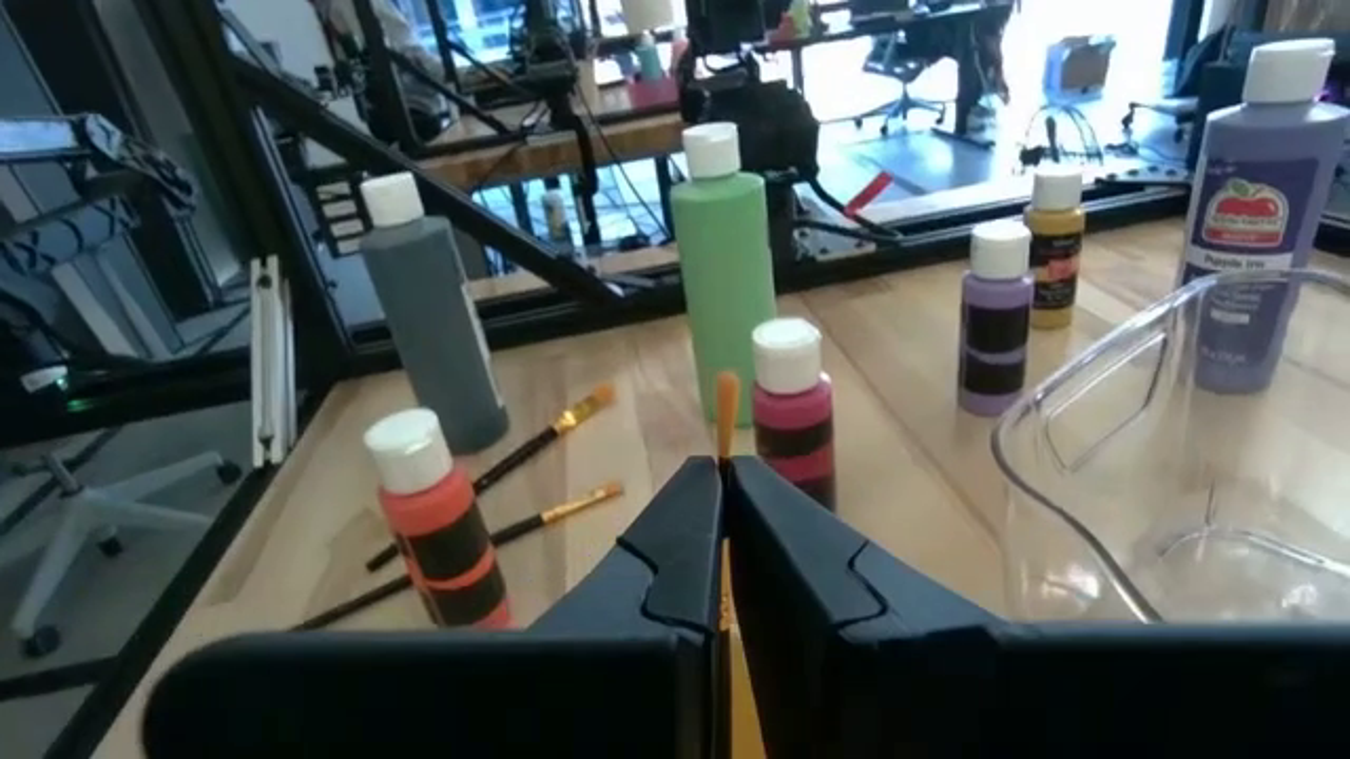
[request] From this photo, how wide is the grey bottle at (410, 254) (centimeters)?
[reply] 4.7 cm
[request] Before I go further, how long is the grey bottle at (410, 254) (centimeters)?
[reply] 16.1 cm
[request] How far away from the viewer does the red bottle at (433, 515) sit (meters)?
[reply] 0.256 m
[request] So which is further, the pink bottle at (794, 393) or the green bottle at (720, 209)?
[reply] the green bottle
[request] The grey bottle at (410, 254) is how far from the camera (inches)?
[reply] 14.0 in
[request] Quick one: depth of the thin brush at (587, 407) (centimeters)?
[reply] 43.4 cm
